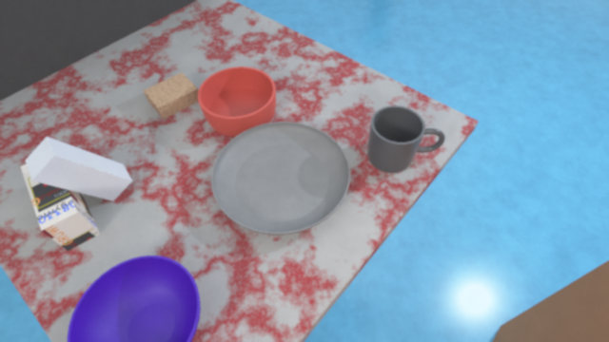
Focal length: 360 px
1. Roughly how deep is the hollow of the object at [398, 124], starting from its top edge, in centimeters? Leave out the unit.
7.6
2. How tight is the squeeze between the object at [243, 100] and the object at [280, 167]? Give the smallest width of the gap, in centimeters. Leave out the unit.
0.7
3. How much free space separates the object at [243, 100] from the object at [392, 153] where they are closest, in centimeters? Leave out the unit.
18.2
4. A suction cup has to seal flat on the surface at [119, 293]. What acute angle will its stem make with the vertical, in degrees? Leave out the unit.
54
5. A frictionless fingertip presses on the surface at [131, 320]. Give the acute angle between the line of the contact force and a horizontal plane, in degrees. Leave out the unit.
85
